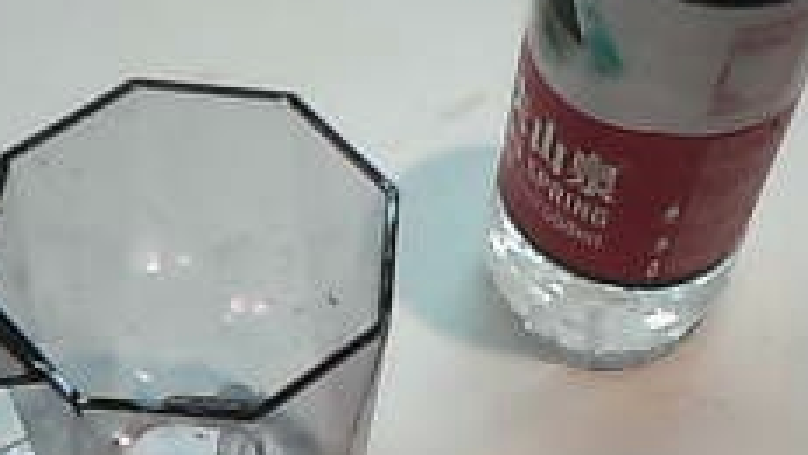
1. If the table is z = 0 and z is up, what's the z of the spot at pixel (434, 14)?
Approximately 0.0 cm.
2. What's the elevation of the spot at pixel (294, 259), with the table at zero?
Approximately 7.3 cm.
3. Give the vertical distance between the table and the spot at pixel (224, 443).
Approximately 8.1 cm.
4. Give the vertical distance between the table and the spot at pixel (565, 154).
Approximately 7.4 cm.
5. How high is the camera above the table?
Approximately 34.1 cm.
